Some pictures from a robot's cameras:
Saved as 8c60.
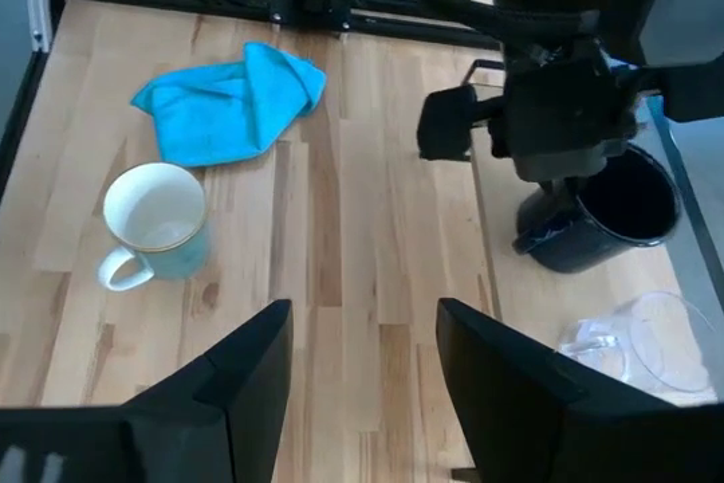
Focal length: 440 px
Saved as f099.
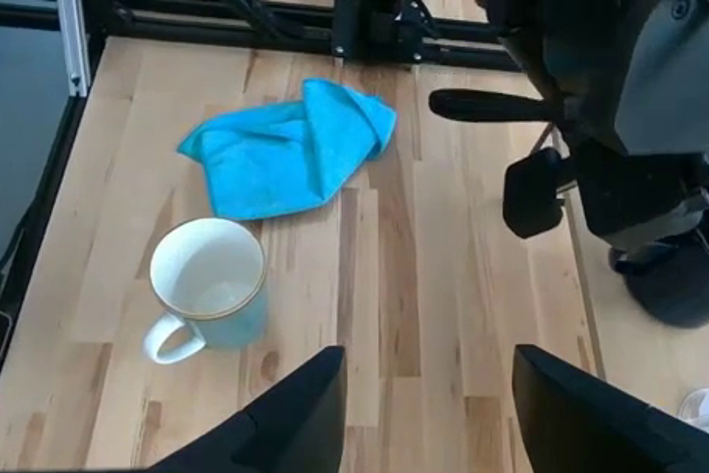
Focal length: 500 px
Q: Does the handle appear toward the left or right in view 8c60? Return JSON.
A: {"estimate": "left"}
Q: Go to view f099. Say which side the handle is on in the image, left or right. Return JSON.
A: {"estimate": "left"}
